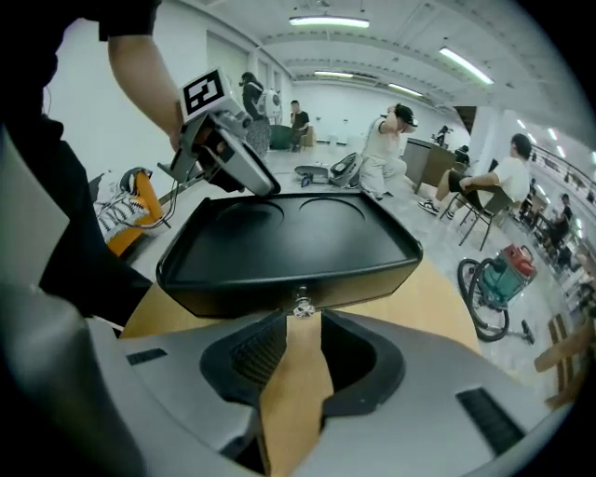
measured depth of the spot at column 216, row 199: 18.2 cm
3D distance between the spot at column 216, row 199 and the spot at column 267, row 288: 15.7 cm
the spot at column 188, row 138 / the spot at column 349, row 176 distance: 160.8 cm
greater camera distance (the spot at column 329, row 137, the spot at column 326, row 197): the spot at column 329, row 137
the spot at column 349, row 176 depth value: 144.8 cm
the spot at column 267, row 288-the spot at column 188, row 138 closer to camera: the spot at column 267, row 288
